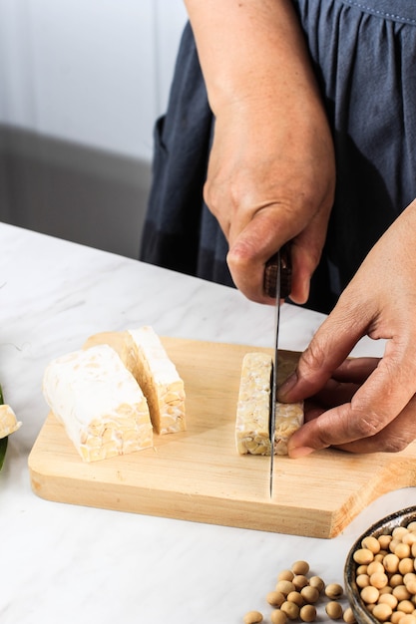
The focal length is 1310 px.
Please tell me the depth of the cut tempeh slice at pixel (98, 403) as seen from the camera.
79 cm
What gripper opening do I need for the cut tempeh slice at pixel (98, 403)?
5 cm
